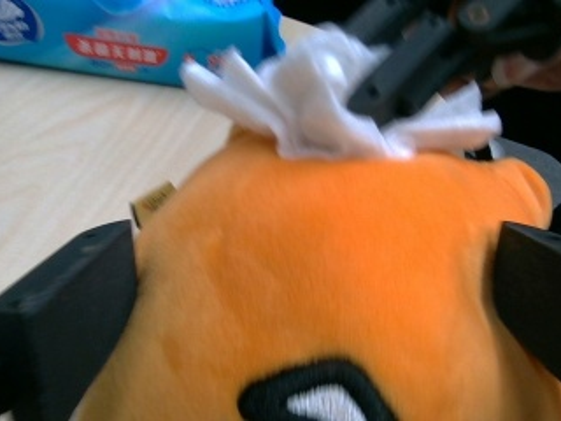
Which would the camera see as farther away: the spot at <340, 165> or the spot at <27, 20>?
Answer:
The spot at <27, 20>.
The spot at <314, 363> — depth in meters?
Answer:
0.07 meters.
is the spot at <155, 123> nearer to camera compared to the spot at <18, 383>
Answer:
No.
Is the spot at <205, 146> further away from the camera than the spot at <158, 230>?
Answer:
Yes.
